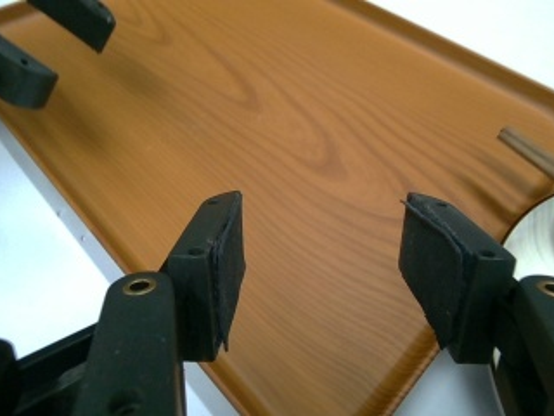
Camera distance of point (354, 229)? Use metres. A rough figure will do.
~0.19 metres.
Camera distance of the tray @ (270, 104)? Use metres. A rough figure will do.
~0.25 metres.
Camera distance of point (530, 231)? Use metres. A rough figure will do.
~0.17 metres.
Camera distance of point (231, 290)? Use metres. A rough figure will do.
~0.09 metres.
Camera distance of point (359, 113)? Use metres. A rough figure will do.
~0.24 metres.
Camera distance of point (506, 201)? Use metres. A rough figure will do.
~0.20 metres.
